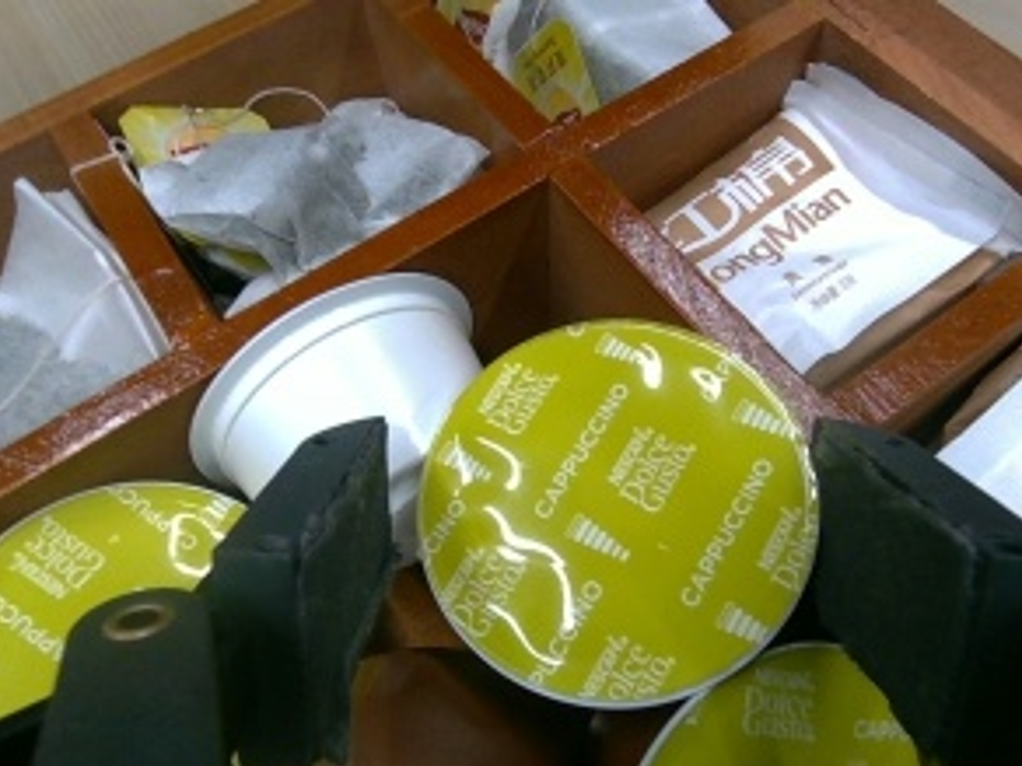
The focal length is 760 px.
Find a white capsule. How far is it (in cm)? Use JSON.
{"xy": [334, 372], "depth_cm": 11.0}
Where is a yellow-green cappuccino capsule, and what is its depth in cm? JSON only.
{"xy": [614, 508], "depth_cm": 10.0}
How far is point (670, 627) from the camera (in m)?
0.094
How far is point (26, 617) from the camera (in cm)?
10.5
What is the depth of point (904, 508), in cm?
7.3
